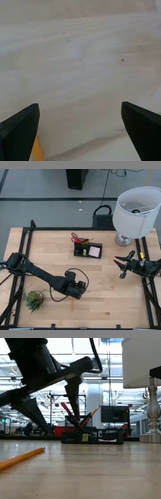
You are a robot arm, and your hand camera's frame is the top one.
tool-frame planar fingertip move to the pencil at (36, 151) (cm) = left 4, down 6
the pencil at (36, 151) forward distance from tips along the approach axis (cm) = 1
